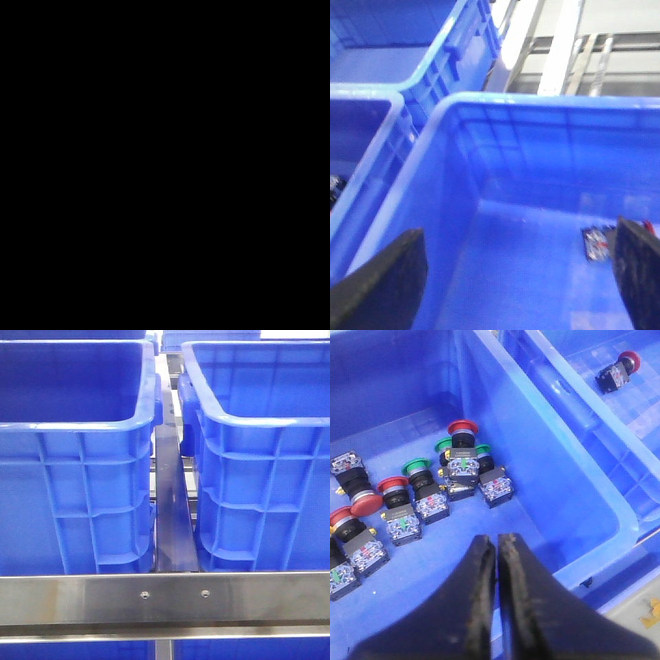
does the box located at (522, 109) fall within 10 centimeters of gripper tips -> no
